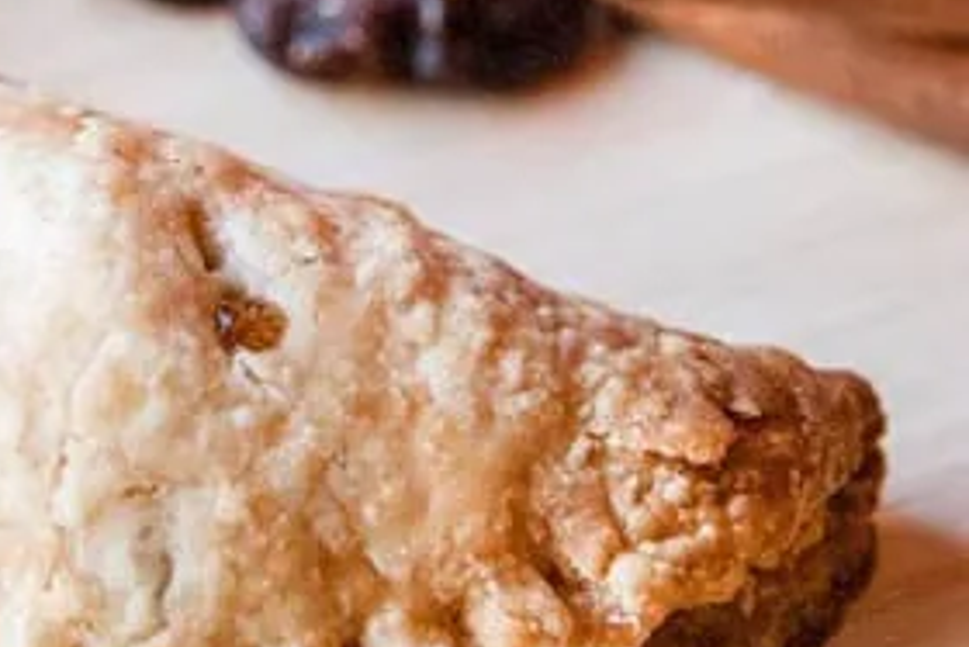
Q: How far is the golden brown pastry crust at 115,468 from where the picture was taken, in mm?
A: 325 millimeters
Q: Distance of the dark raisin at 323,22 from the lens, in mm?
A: 401 millimeters
